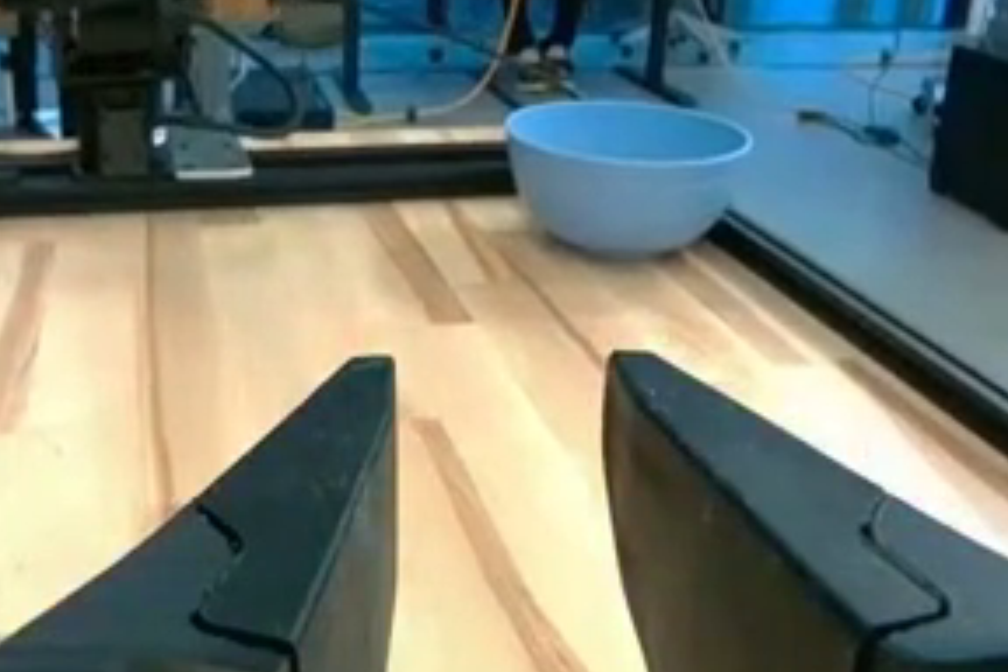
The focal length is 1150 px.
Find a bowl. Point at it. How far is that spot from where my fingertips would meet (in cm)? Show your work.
Where the fingertips would meet: pixel (522, 424), depth: about 10.9 cm
Bowl: pixel (624, 166), depth: about 63.7 cm
Ahead = object depth - fingertip depth = 63.7 - 10.9 = 52.8 cm
Right of the fingertips: about 10.8 cm
Down from the fingertips: about -5.3 cm
Distance = sqrt(ahead^2 + right^2 + down^2) = sqrt(52.8^2 + 10.8^2 + (-5.3)^2) = 54.2 cm
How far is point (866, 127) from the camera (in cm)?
421.1
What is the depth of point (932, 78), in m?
4.586
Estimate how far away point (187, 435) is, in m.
0.478
